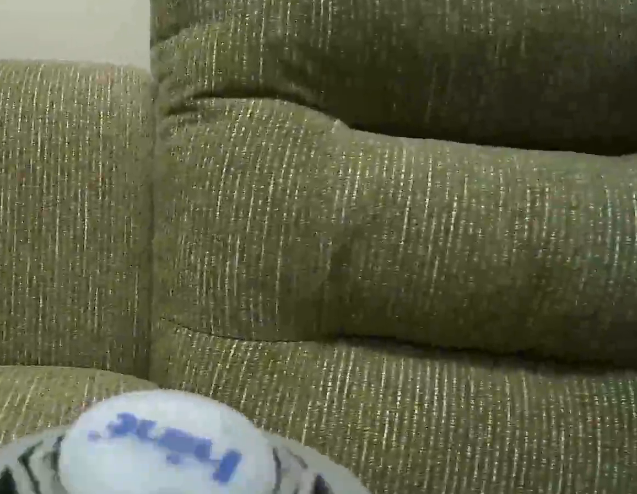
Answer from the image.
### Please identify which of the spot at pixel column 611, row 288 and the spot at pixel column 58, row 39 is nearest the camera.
Out of the spot at pixel column 611, row 288 and the spot at pixel column 58, row 39, closest to the camera is the spot at pixel column 611, row 288.

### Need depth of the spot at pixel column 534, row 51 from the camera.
Looking through the camera, the spot at pixel column 534, row 51 is about 50.6 cm away.

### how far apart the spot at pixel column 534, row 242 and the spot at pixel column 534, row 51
The Euclidean distance from the spot at pixel column 534, row 242 to the spot at pixel column 534, row 51 measures 16.9 cm.

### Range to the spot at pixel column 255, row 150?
The scene depth at the spot at pixel column 255, row 150 is 49.1 cm.

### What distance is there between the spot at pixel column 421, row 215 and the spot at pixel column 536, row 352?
The segment joining the spot at pixel column 421, row 215 and the spot at pixel column 536, row 352 has a length of 16.1 cm.

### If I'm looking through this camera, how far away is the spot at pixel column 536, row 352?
The photo places the spot at pixel column 536, row 352 at a depth of 51.2 cm.

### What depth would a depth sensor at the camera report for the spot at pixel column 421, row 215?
The camera sees the spot at pixel column 421, row 215 at a depth of 49.0 cm.

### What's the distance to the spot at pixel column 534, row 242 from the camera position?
The spot at pixel column 534, row 242 lies at roughly 48.3 cm from the camera.

